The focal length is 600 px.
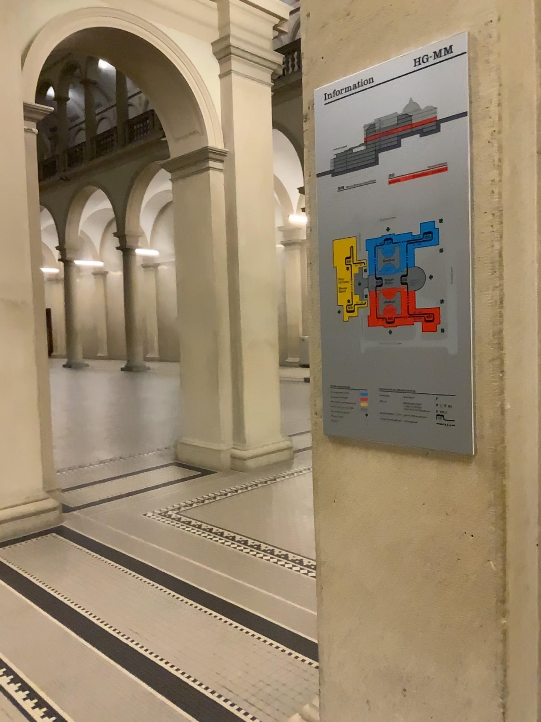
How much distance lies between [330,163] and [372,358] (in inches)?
20.2

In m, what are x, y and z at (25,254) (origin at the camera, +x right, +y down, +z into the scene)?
(-1.81, -0.73, 4.45)

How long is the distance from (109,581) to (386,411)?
2640 mm

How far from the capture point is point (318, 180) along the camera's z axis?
1576mm

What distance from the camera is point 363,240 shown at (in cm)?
148

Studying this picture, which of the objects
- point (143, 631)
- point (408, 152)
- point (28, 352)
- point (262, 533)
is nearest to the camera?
point (408, 152)

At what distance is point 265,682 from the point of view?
2434 mm

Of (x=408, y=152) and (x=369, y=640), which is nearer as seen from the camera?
(x=408, y=152)

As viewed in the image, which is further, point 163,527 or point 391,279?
point 163,527

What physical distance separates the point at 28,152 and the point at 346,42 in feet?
11.7

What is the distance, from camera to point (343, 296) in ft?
5.02

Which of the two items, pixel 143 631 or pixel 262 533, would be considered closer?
pixel 143 631

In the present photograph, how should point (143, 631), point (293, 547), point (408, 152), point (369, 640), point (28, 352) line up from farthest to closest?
point (28, 352), point (293, 547), point (143, 631), point (369, 640), point (408, 152)

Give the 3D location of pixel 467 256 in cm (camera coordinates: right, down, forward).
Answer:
(43, -21, 129)

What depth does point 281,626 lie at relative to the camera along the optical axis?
2893 millimetres

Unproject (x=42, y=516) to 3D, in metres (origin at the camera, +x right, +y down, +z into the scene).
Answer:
(-1.69, 1.21, 4.47)

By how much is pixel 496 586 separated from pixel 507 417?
1.23 ft

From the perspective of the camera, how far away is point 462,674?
1.38 meters

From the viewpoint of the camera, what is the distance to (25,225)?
4453 millimetres

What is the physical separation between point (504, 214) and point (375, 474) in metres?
0.69

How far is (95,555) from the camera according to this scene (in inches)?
152

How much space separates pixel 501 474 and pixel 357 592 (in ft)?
1.75

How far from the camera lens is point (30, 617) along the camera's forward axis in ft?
10.2
